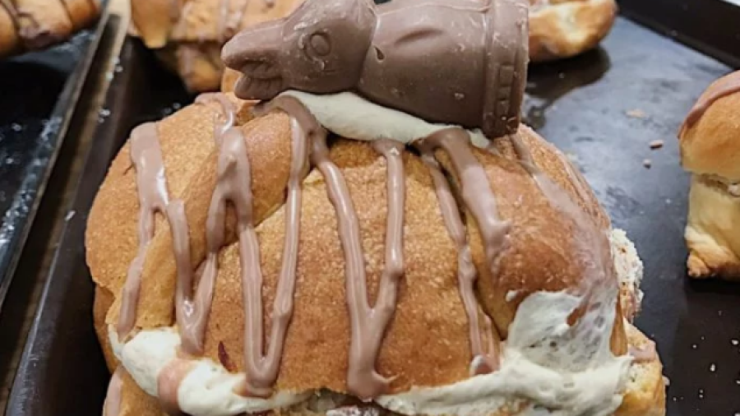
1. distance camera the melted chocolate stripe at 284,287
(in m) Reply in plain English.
I'd say 0.318 meters.
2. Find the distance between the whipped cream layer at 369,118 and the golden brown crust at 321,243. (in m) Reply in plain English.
Roughly 0.032 meters in a straight line.
